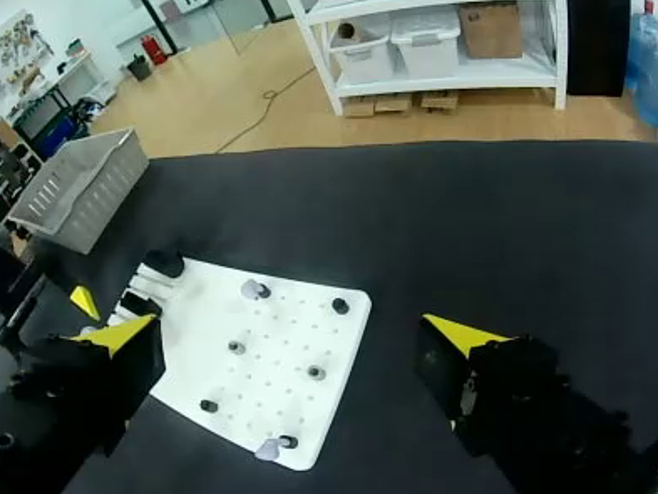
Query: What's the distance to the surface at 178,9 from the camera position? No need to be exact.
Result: About 122 inches
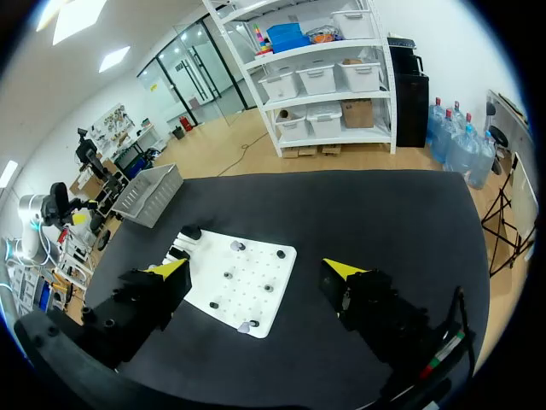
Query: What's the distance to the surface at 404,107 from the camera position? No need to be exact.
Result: About 38 inches
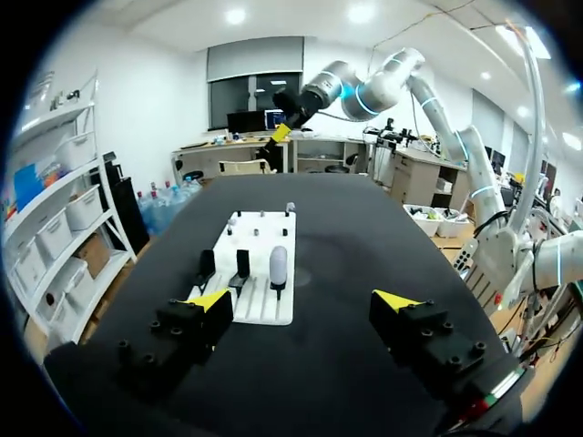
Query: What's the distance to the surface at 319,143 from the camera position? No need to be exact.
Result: About 95 inches
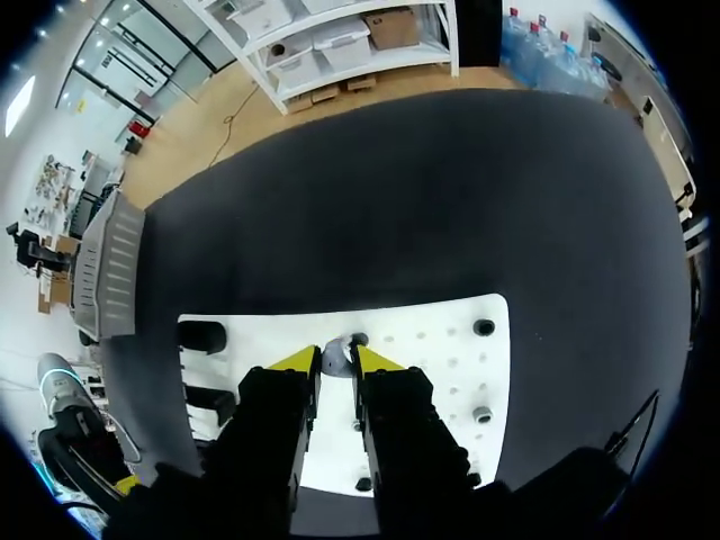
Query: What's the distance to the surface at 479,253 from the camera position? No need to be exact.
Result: About 6 inches
